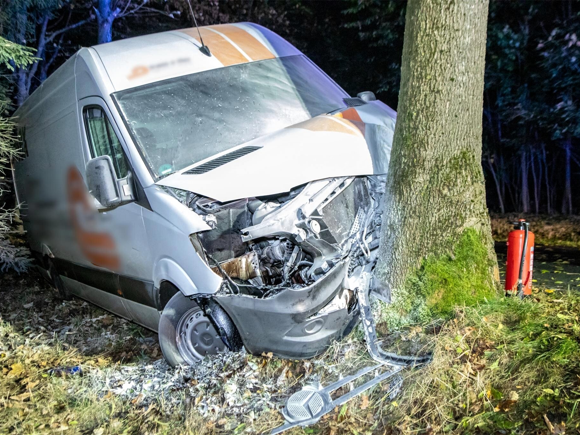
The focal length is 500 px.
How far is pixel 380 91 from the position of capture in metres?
12.0

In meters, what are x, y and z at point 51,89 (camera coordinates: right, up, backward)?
(-2.59, 1.40, -5.49)

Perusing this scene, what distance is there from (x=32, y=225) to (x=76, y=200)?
223 centimetres

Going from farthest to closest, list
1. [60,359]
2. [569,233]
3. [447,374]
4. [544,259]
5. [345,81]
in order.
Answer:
[345,81]
[569,233]
[544,259]
[60,359]
[447,374]

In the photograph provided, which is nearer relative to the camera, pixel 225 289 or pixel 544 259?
pixel 225 289

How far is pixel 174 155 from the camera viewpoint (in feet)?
13.5

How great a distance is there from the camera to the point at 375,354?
3.60 m

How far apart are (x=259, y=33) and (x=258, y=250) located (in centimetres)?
268

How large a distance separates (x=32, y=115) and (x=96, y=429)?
419 cm

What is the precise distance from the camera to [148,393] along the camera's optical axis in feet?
13.1

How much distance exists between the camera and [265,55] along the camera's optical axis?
510 centimetres

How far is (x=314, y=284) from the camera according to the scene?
3.46 meters

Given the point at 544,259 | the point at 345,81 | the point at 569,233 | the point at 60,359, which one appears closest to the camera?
the point at 60,359

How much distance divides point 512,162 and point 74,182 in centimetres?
1023

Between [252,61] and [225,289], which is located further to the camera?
[252,61]

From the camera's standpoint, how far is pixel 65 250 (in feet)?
19.1

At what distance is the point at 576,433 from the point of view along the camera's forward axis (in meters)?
2.51

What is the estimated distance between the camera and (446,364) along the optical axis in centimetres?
321

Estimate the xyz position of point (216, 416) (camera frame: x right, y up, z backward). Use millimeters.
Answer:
(-516, -1408, -3532)

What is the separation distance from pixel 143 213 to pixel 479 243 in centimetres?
262

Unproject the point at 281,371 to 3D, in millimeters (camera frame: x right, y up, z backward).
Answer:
(-65, -1167, -3783)

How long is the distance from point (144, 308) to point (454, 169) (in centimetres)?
291

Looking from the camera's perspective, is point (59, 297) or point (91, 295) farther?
point (59, 297)
